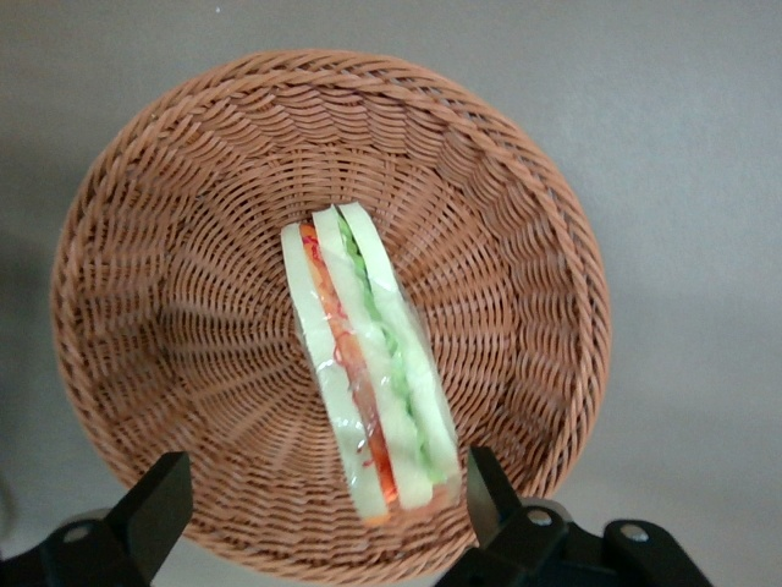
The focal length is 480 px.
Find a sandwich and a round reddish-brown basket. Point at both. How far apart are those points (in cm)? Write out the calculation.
Sandwich: pixel (362, 335), depth ≈ 20.5 cm
Round reddish-brown basket: pixel (180, 354), depth ≈ 29.9 cm
Offset in the image plane ≈ 12.3 cm
Depth offset = 29.9 − 20.5 = 9.4 cm
Total distance = √(offset in the image plane² + depth offset²) = √(12.3² + 9.4²) = 15.5 cm
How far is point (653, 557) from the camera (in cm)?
9.3
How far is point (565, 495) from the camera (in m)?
0.321
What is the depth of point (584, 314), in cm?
22.9
